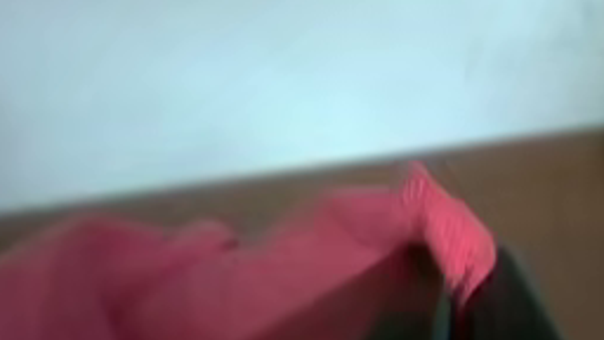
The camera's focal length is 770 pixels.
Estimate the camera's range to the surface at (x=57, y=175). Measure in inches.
Looks like 40.2 inches.

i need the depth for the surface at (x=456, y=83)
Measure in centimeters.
Roughly 86.4 centimeters.

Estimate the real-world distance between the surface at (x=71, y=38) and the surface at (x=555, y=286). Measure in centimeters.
I'd say 57.1 centimeters.

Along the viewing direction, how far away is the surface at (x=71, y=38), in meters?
About 0.868 meters.

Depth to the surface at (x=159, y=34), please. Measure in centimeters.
The surface at (x=159, y=34) sits about 85.2 centimeters away.

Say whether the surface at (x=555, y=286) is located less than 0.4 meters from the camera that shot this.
No.

